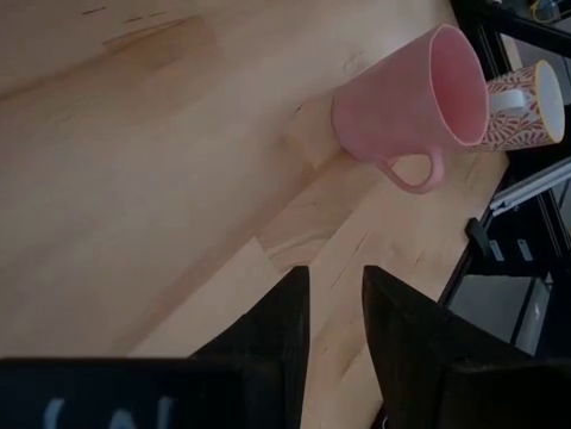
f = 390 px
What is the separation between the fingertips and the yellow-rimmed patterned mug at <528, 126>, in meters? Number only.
0.361

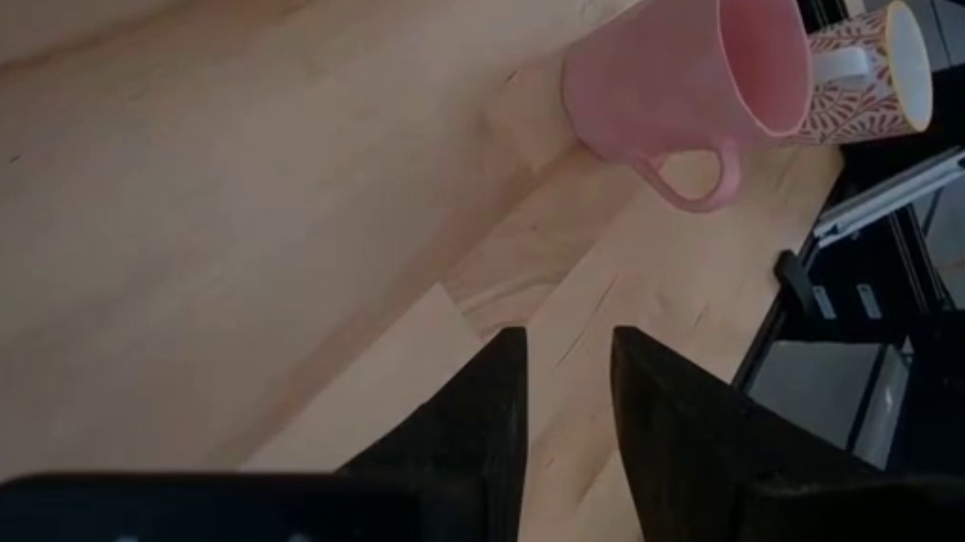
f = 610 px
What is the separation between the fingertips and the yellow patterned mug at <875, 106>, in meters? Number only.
0.361

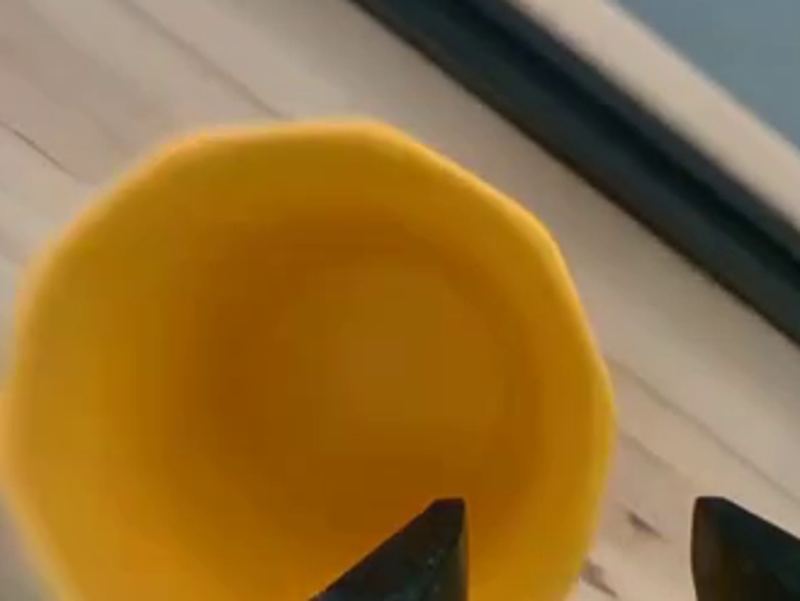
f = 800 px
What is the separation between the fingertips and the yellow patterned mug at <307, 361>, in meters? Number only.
0.101

